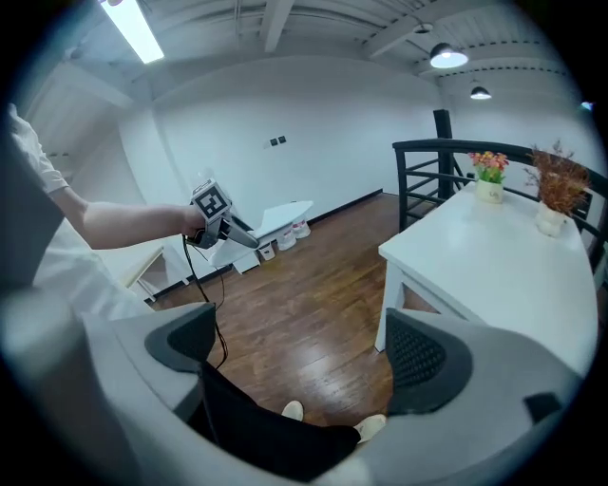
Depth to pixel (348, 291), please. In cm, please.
116.0

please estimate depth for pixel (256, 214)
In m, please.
2.110

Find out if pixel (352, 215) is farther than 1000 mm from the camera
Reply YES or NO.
YES

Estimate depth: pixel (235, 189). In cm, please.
187.0

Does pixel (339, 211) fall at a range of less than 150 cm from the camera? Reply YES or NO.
NO

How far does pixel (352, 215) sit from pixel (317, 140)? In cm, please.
133.9

